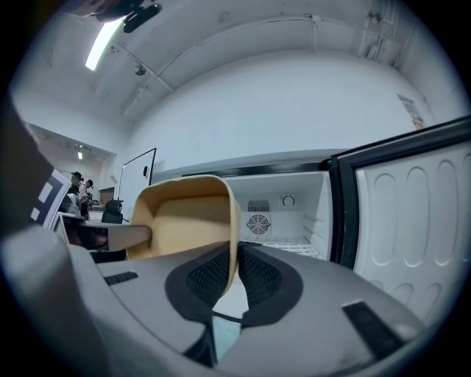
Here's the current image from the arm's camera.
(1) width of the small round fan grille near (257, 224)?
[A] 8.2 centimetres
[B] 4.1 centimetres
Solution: [A] 8.2 centimetres
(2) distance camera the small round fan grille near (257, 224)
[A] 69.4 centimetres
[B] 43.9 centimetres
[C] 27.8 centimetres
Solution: [B] 43.9 centimetres
